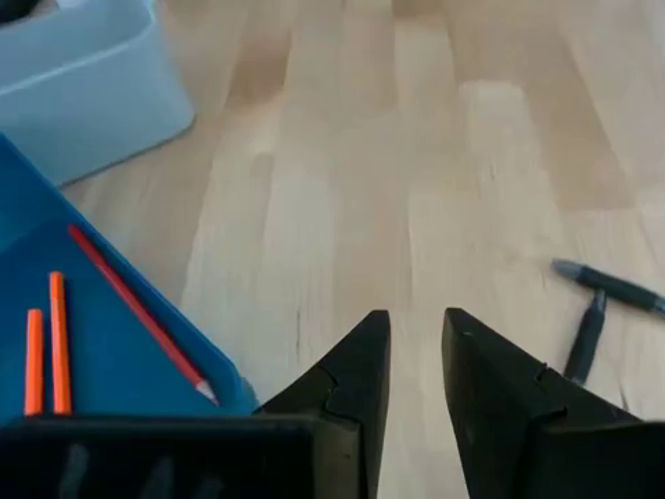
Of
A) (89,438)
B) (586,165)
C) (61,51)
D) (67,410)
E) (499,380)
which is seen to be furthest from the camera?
(61,51)

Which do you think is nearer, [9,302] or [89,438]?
[89,438]

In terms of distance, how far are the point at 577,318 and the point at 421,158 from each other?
0.15 metres

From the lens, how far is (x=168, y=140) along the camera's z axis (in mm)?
362

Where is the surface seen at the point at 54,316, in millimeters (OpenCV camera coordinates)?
(-161, 39, 277)

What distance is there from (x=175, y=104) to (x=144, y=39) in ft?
0.17

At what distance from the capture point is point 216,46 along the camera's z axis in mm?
424

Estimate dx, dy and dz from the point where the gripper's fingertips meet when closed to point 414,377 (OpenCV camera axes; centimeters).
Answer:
(2.2, 4.6, 12.1)

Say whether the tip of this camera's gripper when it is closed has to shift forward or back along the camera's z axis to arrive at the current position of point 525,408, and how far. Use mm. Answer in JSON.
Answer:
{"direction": "back", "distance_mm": 50}

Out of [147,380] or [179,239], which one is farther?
[179,239]

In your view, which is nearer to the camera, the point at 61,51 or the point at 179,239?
the point at 179,239

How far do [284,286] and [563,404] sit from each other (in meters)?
0.22

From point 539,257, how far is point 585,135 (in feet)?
0.36

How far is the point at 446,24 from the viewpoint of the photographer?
1.280ft

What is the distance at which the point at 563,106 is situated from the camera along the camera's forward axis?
31.5 centimetres

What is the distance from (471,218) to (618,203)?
0.09 meters

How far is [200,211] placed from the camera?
31.7 cm

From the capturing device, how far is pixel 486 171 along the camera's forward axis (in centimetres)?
29.4

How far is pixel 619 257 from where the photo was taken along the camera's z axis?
0.801 ft

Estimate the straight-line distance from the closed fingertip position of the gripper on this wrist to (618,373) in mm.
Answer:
165

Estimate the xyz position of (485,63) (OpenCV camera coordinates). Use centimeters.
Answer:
(12.5, -15.2, 35.4)

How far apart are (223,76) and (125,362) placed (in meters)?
0.25

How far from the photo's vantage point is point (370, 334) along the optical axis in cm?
8.8

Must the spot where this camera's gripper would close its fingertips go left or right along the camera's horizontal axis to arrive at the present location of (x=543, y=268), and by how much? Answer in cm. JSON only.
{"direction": "right", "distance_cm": 10.2}

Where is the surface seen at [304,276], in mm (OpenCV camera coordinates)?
(-16, 16, 274)

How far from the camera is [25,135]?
30.9 cm

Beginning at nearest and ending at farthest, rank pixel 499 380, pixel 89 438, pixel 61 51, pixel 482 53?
pixel 89 438, pixel 499 380, pixel 482 53, pixel 61 51
